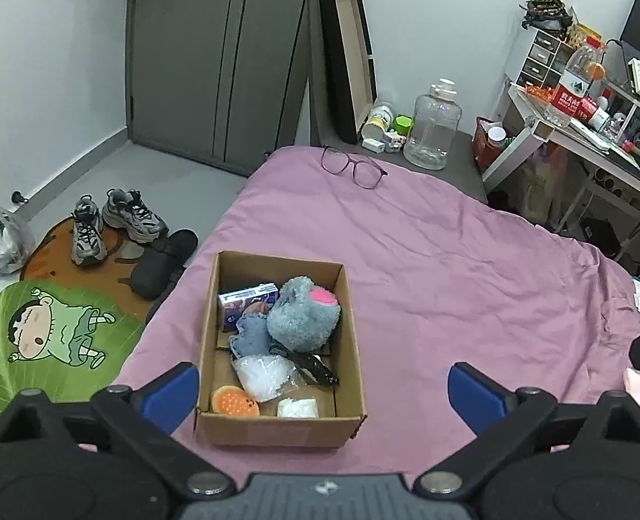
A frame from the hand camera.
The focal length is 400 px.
which is deeper the spot at column 552, row 309 or the spot at column 272, row 377
The spot at column 552, row 309
Is the camera more than 60 centimeters away from the spot at column 571, row 214?
Yes
From the camera, how far is the spot at column 550, row 293, in cm?
64.8 centimeters
How far is the spot at column 380, row 340 away from the spot at column 571, row 214, in cm?
96.2 centimeters
Give me the range from the camera to the spot at column 352, row 328. (Unit: cm)
41.1 centimeters
Work out how far the spot at column 520, row 177 is from the camera's viewpoint. (Unit: cm)
110.9 centimeters
Distance of the spot at column 380, row 340 from the lens, in cm?
52.0 centimeters
